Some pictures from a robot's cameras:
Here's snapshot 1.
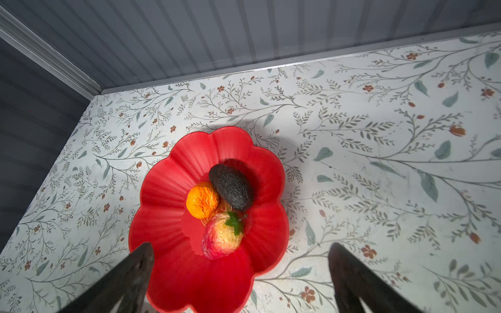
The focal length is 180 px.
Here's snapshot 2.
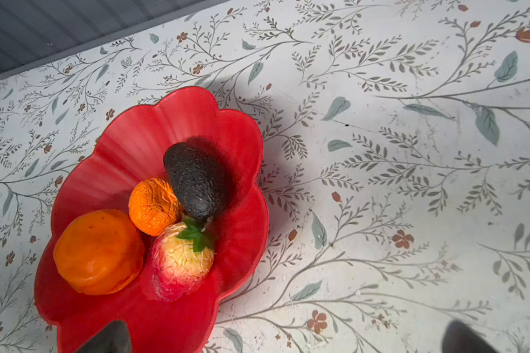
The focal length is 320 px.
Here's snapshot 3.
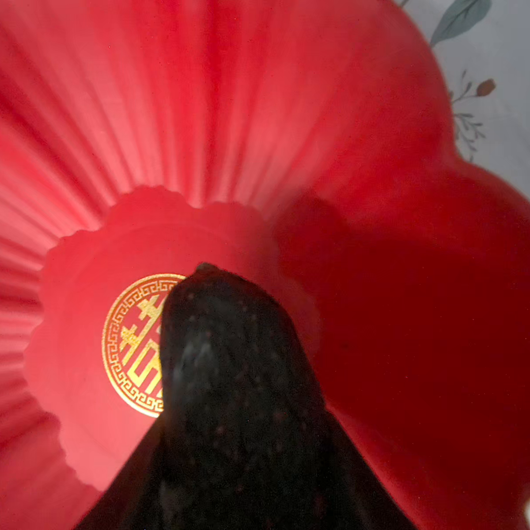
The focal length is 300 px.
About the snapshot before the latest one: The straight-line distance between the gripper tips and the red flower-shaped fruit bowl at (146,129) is 31.3 centimetres.
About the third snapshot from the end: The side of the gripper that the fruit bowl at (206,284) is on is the left.
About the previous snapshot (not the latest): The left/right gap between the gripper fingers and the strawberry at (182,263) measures 8.4 centimetres left.
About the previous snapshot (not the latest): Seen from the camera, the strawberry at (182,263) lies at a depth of 26.1 centimetres.
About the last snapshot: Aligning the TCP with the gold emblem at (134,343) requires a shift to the left.
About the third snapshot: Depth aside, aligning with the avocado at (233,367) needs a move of 0.2 centimetres left and 3.6 centimetres up.
